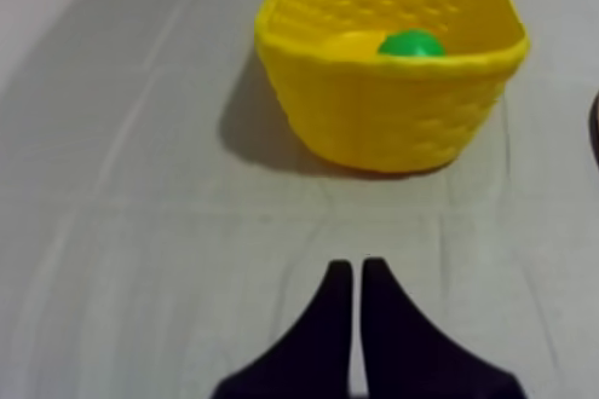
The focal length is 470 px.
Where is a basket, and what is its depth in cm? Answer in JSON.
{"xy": [386, 111], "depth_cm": 30.3}
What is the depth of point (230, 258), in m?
0.31
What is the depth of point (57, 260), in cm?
30.5
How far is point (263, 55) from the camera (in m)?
0.30
